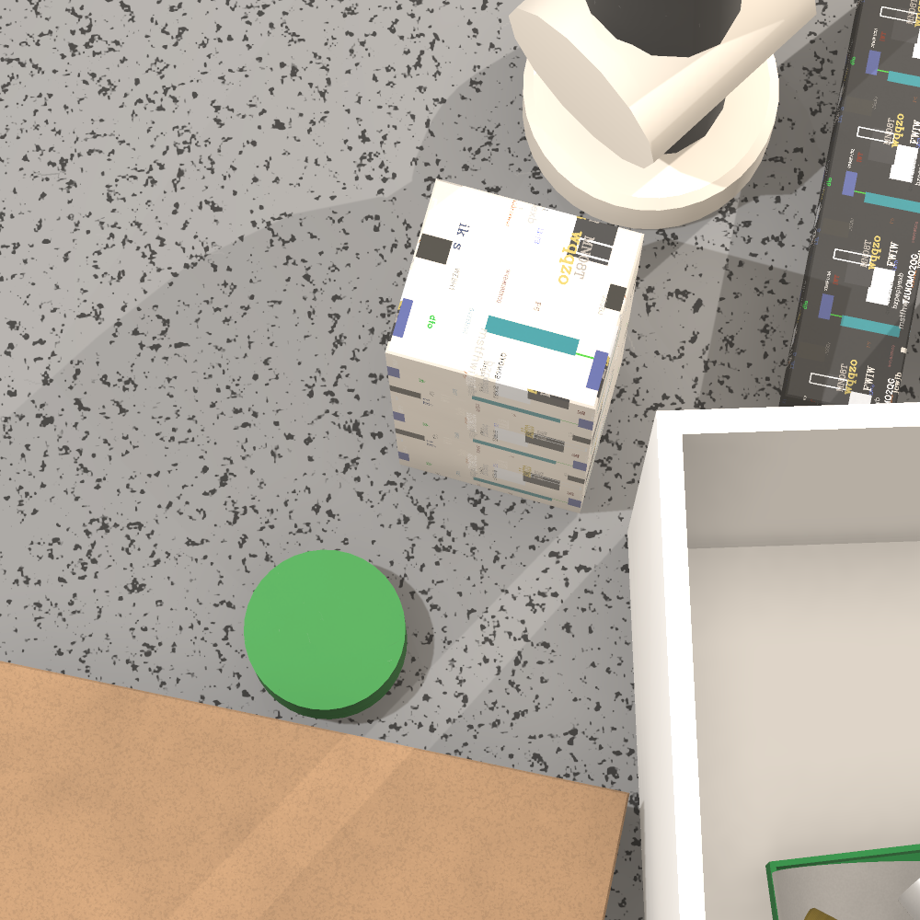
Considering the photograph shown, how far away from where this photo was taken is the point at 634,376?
4.219ft

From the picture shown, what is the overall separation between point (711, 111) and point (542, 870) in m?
0.30

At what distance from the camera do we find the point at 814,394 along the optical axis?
4.084ft

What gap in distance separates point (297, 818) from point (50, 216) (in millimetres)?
277

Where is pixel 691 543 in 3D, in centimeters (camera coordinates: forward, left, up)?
(125.6, -9.2, -3.3)

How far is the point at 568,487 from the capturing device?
48.40 inches

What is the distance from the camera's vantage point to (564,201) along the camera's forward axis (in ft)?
4.27

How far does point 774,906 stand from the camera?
1.23 meters

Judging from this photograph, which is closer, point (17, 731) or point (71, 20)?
point (17, 731)

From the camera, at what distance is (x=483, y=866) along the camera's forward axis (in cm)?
119.7

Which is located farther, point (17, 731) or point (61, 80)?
point (61, 80)

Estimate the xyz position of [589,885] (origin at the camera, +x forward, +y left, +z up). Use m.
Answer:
(1.196, -0.049, -0.160)

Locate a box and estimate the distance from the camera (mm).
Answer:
(510, 343), 1093 mm

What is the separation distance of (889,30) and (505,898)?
380 mm

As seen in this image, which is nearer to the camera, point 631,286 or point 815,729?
point 631,286

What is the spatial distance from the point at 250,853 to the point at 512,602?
0.499ft

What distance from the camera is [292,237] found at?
1299mm

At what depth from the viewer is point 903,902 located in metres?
1.14
